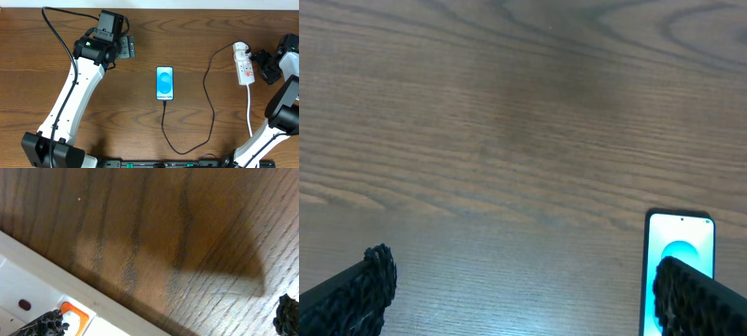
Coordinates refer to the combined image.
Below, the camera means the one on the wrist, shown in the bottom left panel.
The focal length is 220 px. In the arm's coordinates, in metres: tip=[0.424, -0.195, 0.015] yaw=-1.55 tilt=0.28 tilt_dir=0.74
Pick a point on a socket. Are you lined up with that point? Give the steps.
Socket: at (10, 306)
Going straight down, the gripper lands at: (167, 300)
Error right in the image ≈ -0.075 m
Error up in the image ≈ 0.002 m
Image right, in the arm's axes = (cos(yaw), sin(yaw)) = (cos(-1.55), sin(-1.55)) = (0.021, -1.000)
Image up, in the arm's axes = (-sin(yaw), cos(yaw)) = (1.000, 0.021)
Move = error right × image right + error up × image up = -0.075 × (0.021, -1.000) + 0.002 × (1.000, 0.021) = (0.000, 0.075) m
New position = tip + move = (0.424, -0.195) + (0.000, 0.075) = (0.424, -0.120) m
Length of the move = √(0.000² + 0.075²) = 0.075 m
Lined up (within 0.02 m)? 0.075 ≥ 0.02, so no
